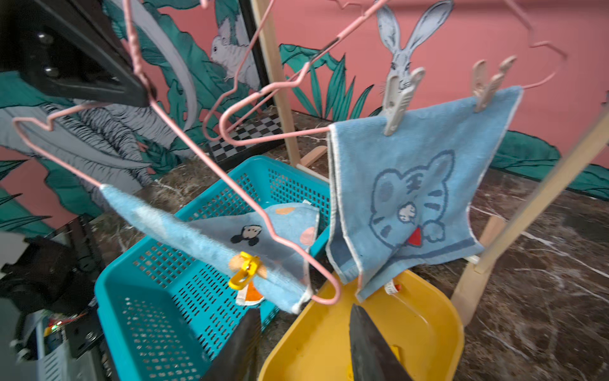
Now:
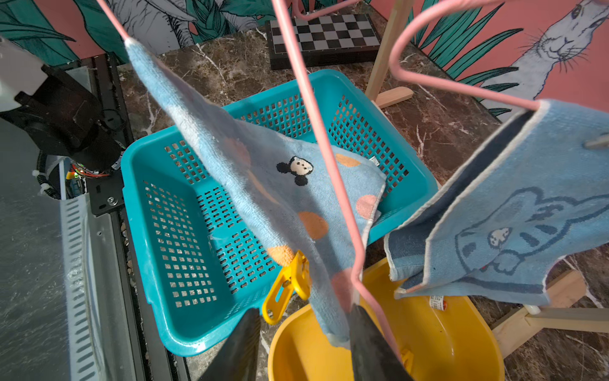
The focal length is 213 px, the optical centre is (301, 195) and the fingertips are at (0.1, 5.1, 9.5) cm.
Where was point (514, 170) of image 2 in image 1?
[352, 163]
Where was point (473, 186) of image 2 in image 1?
[339, 183]
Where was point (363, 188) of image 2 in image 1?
[302, 224]
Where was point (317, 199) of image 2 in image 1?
[269, 246]
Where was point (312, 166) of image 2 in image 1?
[261, 227]
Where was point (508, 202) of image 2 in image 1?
[378, 185]
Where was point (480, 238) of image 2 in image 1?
[391, 220]
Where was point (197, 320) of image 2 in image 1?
out of view
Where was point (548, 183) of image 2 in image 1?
[391, 162]
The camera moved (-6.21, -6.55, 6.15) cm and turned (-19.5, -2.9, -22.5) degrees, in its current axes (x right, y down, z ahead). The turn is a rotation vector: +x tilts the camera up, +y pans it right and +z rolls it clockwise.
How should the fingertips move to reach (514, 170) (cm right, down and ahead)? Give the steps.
Match in image 1: (352, 163)
Lens distortion: small
Without the rotation = (352, 163) rotated by (19.5, 2.9, 22.5) degrees = (394, 111)
Shift in x = 394 − 514 = -120 px
Pixels from centre = 394 − 301 = 93 px
Depth = (focal length × move right − pixels from centre × move ahead) ÷ shift = (213 × (-6.21) − 93 × 6.15) ÷ (-120) = (-1322.73 − 571.95) ÷ (-120) = -1894.68 ÷ (-120) = 15.8 cm
Right of the camera = (x − centre x) × depth ÷ focal length = (514 − 301) × 15.8 ÷ 213 = 15.8 cm
Down from the camera = (y − centre y) × depth ÷ focal length = (170 − 195) × 15.8 ÷ 213 = -1.9 cm
Offset = (right, down, depth) − fingertips = (15.8, -1.9, 15.8) − (0.1, 5.1, 9.5) = (15.7, -7.0, 6.3) cm
Between the fingers? no
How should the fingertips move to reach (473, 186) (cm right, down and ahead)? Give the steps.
Match in image 1: (339, 183)
Lens distortion: small
Without the rotation = (339, 183) rotated by (19.5, 2.9, 22.5) degrees = (370, 127)
Shift in x = 370 − 473 = -103 px
Pixels from centre = 370 − 301 = 69 px
Depth = (focal length × move right − pixels from centre × move ahead) ÷ shift = (213 × (-6.21) − 69 × 6.15) ÷ (-103) = (-1322.73 − 424.35) ÷ (-103) = -1747.08 ÷ (-103) = 17.0 cm
Right of the camera = (x − centre x) × depth ÷ focal length = (473 − 301) × 17.0 ÷ 213 = 13.7 cm
Down from the camera = (y − centre y) × depth ÷ focal length = (186 − 195) × 17.0 ÷ 213 = -0.7 cm
Offset = (right, down, depth) − fingertips = (13.7, -0.7, 17.0) − (0.1, 5.1, 9.5) = (13.6, -5.8, 7.5) cm
Between the fingers? no
